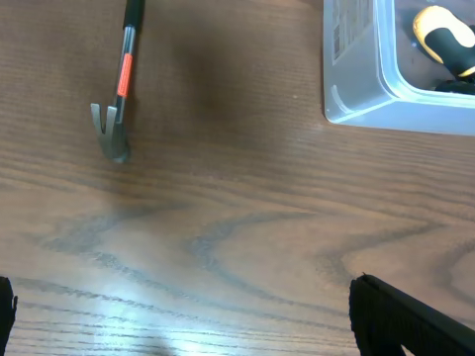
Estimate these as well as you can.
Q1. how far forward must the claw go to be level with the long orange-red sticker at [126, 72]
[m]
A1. Roughly 0.177 meters ahead of the tips.

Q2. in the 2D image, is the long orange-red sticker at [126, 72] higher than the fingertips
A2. Yes.

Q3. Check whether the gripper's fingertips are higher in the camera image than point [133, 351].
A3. Yes.

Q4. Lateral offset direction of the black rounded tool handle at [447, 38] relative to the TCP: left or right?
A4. Right, that's it.

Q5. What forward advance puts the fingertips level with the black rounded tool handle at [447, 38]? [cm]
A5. 21.4 centimeters along the approach axis.

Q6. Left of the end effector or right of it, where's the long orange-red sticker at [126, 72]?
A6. Left, as far as I can tell.

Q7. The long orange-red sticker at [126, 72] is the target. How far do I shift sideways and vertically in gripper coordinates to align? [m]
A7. The gripper should go 0.048 meters to the left and 0.038 meters up.

